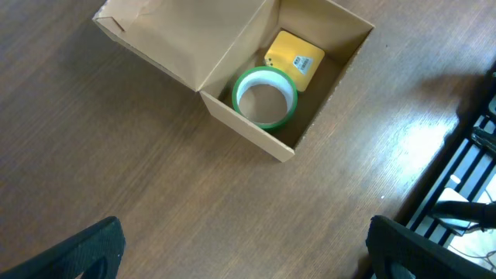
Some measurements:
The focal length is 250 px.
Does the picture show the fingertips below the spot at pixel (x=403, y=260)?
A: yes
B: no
B
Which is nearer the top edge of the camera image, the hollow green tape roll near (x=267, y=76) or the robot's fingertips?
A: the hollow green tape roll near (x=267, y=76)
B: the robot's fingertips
A
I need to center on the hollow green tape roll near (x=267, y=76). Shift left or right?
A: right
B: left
A
